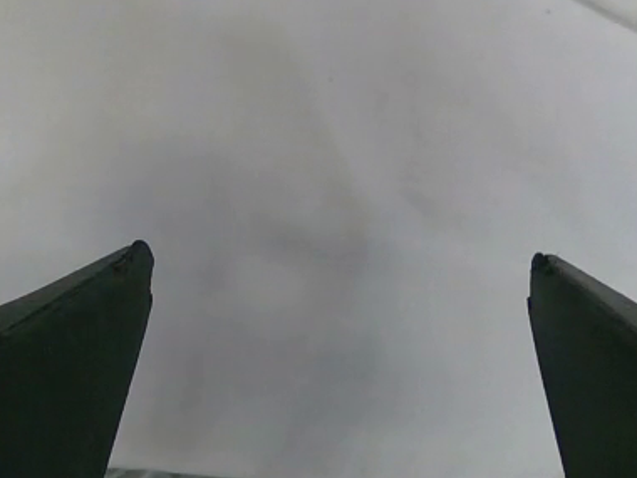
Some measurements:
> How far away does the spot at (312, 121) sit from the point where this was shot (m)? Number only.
0.254
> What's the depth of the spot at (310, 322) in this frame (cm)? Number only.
27.0
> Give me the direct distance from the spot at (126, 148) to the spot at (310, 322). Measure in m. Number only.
0.099
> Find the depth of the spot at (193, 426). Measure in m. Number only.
0.264
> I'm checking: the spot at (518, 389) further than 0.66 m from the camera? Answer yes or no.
No
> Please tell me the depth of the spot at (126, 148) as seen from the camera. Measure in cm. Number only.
23.6
